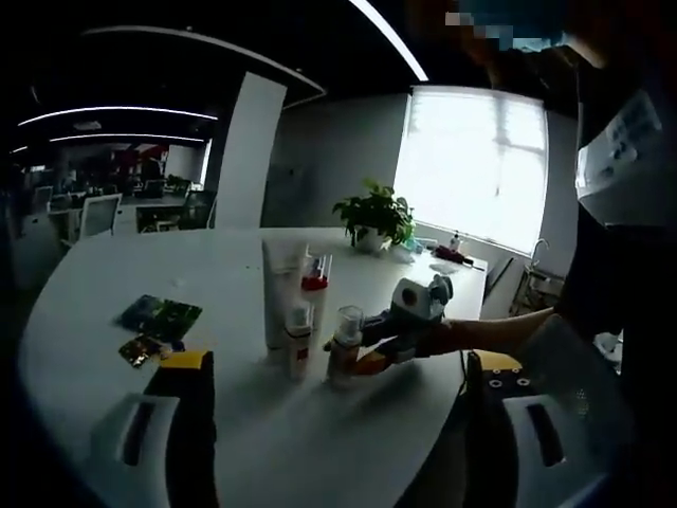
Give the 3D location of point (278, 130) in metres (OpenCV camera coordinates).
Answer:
(-1.218, -2.349, 3.670)

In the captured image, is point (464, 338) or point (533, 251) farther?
point (533, 251)

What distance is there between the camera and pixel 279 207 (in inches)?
144.17

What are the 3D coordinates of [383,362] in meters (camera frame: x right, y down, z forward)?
(0.051, 0.136, 0.254)

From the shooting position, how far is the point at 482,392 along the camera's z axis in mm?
61

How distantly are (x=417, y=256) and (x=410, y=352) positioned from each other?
103.9cm

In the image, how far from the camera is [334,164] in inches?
117.55

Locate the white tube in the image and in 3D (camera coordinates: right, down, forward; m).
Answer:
(277, 296), at (-0.079, 0.052, 0.260)

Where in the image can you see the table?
[106, 286]

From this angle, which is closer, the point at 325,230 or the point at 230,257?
the point at 230,257

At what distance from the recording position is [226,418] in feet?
0.573

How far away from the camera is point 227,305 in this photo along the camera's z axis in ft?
1.340

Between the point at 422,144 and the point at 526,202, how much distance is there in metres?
1.373

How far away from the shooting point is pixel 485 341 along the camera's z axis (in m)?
0.299

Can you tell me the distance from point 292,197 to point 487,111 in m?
3.082

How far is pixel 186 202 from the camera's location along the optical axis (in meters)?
1.870

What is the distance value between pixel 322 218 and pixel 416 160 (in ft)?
5.034

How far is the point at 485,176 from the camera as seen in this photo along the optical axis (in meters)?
1.926

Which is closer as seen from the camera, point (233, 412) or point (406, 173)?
point (233, 412)
